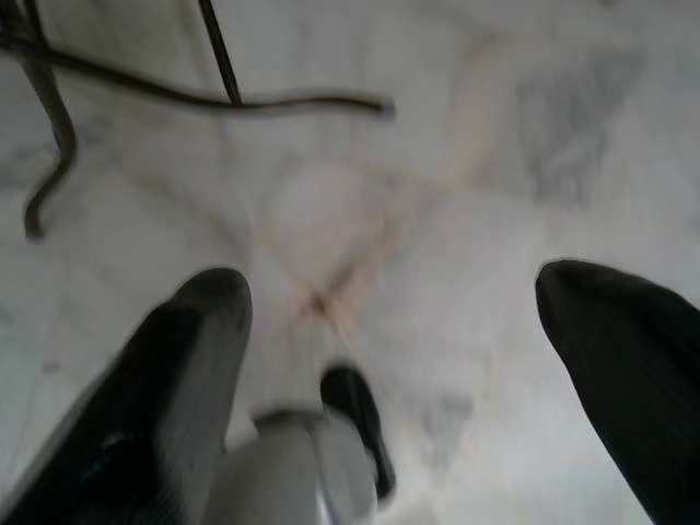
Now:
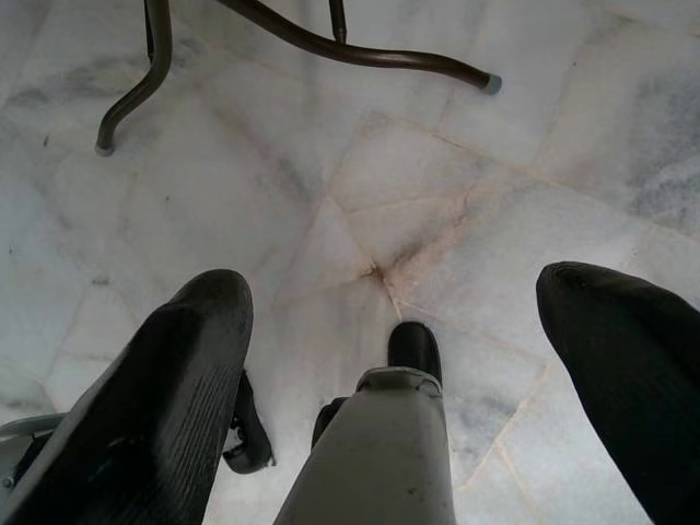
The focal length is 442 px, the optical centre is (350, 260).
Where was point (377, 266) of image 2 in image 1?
[317, 298]
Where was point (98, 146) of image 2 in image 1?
[28, 234]
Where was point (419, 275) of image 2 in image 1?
[357, 297]
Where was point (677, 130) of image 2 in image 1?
[558, 120]
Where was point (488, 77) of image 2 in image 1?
[381, 106]
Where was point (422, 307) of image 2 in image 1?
[365, 327]
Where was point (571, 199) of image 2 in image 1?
[480, 199]
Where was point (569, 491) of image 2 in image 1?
[537, 475]
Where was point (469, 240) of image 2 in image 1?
[396, 255]
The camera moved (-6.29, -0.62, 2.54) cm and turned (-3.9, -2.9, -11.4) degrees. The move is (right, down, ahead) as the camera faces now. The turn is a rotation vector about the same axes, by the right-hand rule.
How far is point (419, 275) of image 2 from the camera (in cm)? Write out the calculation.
In image 1: (357, 297)
Lens distortion: small
Corrected for the turn = (357, 297) rotated by (3.9, 2.9, 11.4) degrees = (375, 270)
Disparity in x = 375 - 419 = -44 px
Pixels from centre = 375 - 350 = 25 px
Depth = (focal length * move right - pixels from centre * move ahead) / disparity = (442 * (-6.29) - 25 * 2.54) / (-44) = (-2780.18 - 63.5) / (-44) = -2843.68 / (-44) = 64.6 cm
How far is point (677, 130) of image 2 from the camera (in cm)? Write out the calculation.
In image 1: (558, 120)
Lens distortion: small
Corrected for the turn = (558, 120) rotated by (3.9, 2.9, 11.4) degrees = (619, 131)
Disparity in x = 619 - 677 = -58 px
Pixels from centre = 619 - 350 = 269 px
Depth = (focal length * move right - pixels from centre * move ahead) / disparity = (442 * (-6.29) - 269 * 2.54) / (-58) = (-2780.18 - 683.26) / (-58) = -3463.44 / (-58) = 59.7 cm
